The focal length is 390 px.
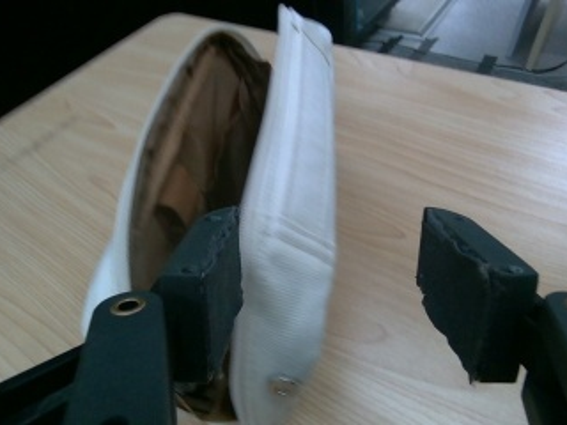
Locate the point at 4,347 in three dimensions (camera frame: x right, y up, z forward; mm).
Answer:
(-164, -80, 232)

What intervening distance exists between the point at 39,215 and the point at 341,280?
9.22 inches

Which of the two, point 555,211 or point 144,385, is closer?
point 144,385

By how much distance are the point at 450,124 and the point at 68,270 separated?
29.2 cm

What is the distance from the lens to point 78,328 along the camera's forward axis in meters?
0.232

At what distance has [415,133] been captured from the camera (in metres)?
0.289

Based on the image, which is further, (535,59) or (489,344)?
(535,59)

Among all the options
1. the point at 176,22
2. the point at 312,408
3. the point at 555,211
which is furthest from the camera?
the point at 176,22

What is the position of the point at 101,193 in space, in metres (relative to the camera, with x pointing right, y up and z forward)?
(-0.140, 0.014, 0.302)

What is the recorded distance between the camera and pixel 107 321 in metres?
0.066

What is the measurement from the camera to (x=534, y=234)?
22.1 centimetres

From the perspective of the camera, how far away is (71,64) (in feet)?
3.147

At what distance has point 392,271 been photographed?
0.221 metres

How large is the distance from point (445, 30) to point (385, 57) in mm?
1448

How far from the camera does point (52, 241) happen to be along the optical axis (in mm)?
279

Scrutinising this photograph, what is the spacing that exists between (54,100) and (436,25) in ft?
5.307

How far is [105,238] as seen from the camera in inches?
10.77
